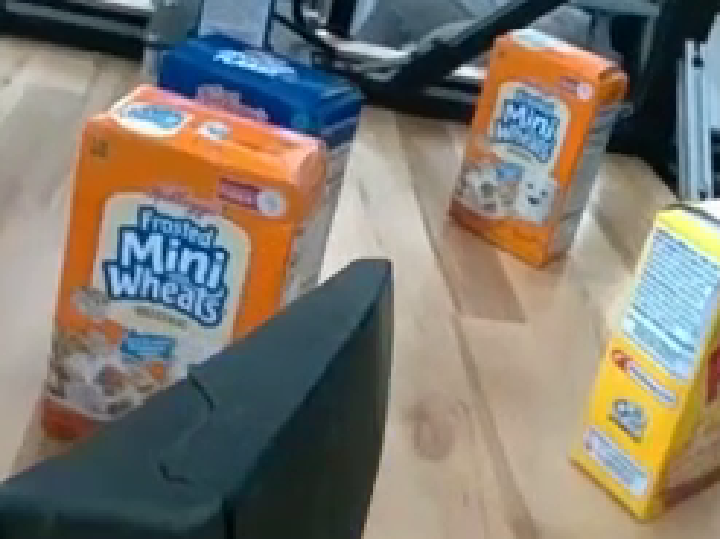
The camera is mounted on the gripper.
Comparing how far the blue cereal box @ (234, 77) and the orange box @ (552, 100) are from the camera, the farther is the orange box.
The span of the orange box @ (552, 100) from edge to edge is 0.080 meters.
The estimate for the length of the orange box @ (552, 100) is 0.132 meters.
Taking depth into account, the orange box @ (552, 100) and the blue cereal box @ (234, 77) are 0.226 meters apart.
